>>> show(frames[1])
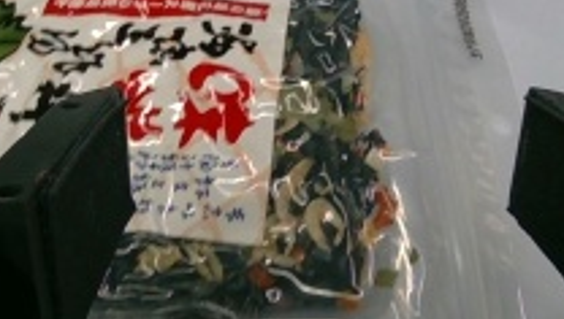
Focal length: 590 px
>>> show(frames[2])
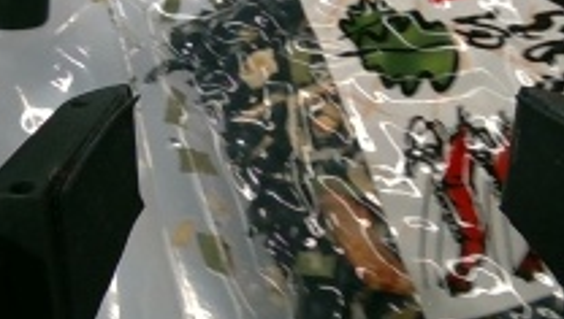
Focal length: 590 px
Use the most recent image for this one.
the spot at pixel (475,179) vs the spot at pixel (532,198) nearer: The spot at pixel (532,198).
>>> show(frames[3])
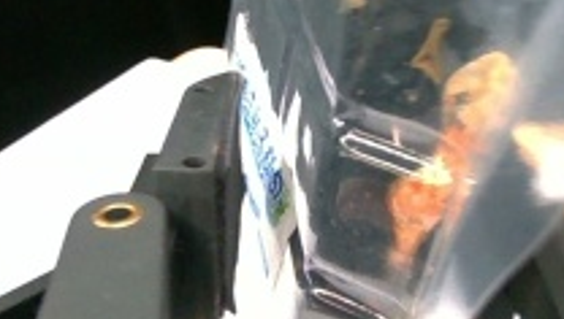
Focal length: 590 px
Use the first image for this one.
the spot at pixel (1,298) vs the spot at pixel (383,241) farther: The spot at pixel (383,241).
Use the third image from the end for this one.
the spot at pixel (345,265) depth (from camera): 6 inches.
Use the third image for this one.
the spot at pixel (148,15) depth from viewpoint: 50 inches.
